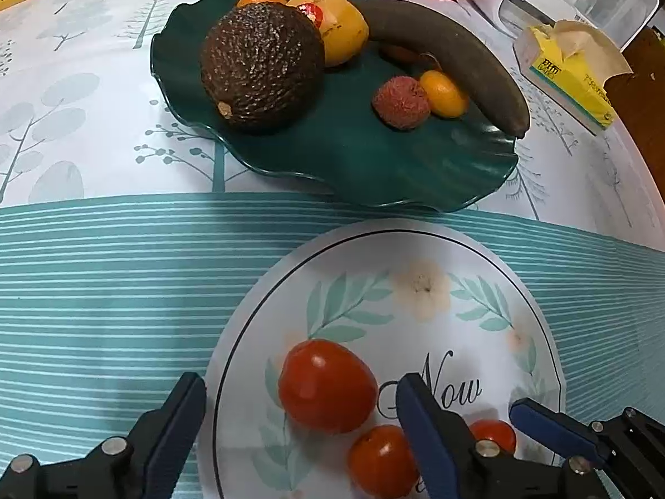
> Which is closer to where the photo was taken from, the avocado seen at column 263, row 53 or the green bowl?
avocado
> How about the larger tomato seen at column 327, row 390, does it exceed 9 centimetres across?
No.
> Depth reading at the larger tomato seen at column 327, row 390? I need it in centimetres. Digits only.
11.2
